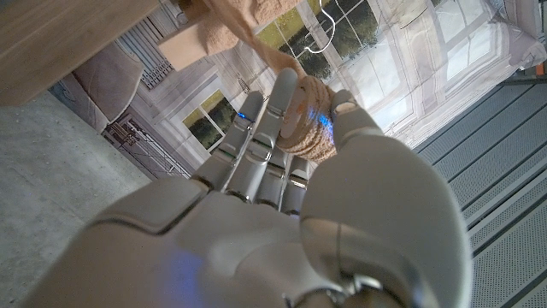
Distance of the point at (x=228, y=91) from the lens?

650 mm

Please give distance of the point at (x=99, y=28) from the point at (x=485, y=14).

1192 mm

Tell me if the point at (x=485, y=14) is beyond 300 mm from the camera.

yes

